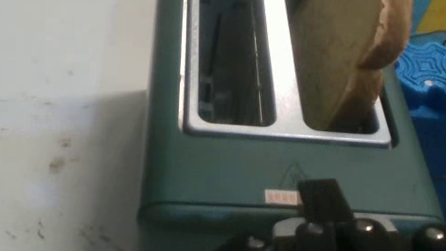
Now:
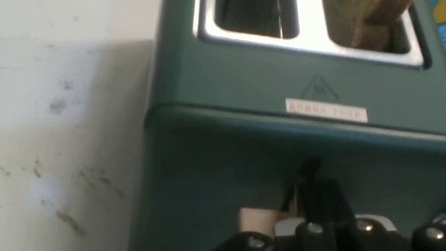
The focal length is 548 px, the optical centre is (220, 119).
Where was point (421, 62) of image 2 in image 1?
[388, 140]
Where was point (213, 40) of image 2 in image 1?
[197, 133]
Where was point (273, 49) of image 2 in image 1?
[253, 138]
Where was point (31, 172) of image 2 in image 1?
[35, 234]
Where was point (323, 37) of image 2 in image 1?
[299, 122]
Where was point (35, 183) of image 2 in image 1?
[39, 245]
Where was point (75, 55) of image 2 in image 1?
[71, 111]
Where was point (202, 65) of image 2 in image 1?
[187, 159]
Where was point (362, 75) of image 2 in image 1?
[335, 159]
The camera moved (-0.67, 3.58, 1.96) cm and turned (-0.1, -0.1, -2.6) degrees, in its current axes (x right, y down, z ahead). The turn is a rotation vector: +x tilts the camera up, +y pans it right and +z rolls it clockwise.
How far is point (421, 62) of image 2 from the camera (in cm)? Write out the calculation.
Same point in image 1: (388, 140)
Lens distortion: small
Without the rotation = (388, 140) rotated by (0.1, 0.1, 2.6) degrees = (388, 147)
Disparity in y = 147 − 62 = 85 px
Pixels from centre = 147 − 119 = 28 px
Depth = (focal length × move down − pixels from centre × move ahead) / disparity = (548 × 3.58 − 28 × 1.96) / 85 = (1961.84 − 54.88) / 85 = 1906.96 / 85 = 22.4 cm
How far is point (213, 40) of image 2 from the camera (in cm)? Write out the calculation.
Same point in image 1: (197, 133)
Lens distortion: small
Without the rotation = (197, 133) rotated by (0.1, 0.1, 2.6) degrees = (197, 131)
Disparity in y = 131 − 40 = 91 px
Pixels from centre = 131 − 119 = 12 px
Depth = (focal length × move down − pixels from centre × move ahead) / disparity = (548 × 3.58 − 12 × 1.96) / 91 = (1961.84 − 23.52) / 91 = 1938.32 / 91 = 21.3 cm
